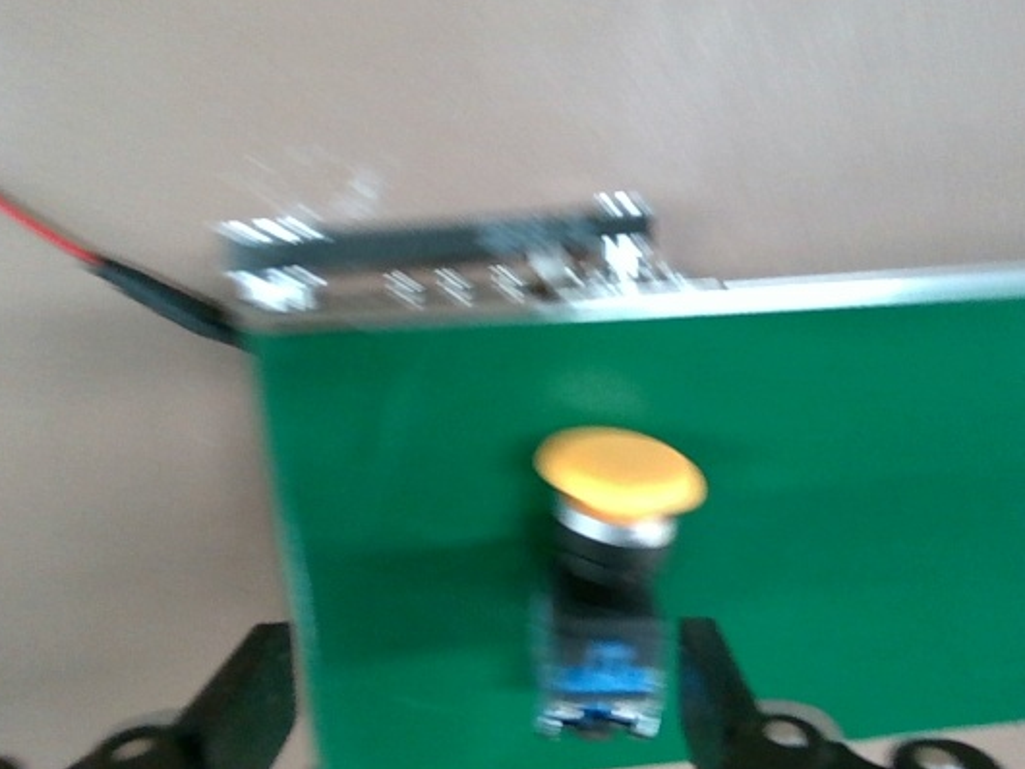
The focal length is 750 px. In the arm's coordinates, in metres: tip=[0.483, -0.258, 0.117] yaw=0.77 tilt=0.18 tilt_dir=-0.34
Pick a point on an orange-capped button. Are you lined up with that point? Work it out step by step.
Orange-capped button: pixel (612, 570)
Where the gripper would land: (484, 529)
Gap right in the picture ≈ 0.035 m
Gap up in the picture ≈ -0.007 m
Picture right, in the arm's axes = (cos(yaw), sin(yaw)) = (cos(0.77), sin(0.77)) = (0.718, 0.696)
Picture up, in the arm's axes = (-sin(yaw), cos(yaw)) = (-0.696, 0.718)
Move = gap right × picture right + gap up × picture up = 0.035 × (0.718, 0.696) + (-0.007) × (-0.696, 0.718) = (0.030, 0.019) m
Target = tip + move = (0.483, -0.258) + (0.030, 0.019) = (0.513, -0.239) m
Length of the move = √(0.030² + 0.019²) = 0.036 m
Lined up (within 0.02 m)? 0.036 ≥ 0.02, so no
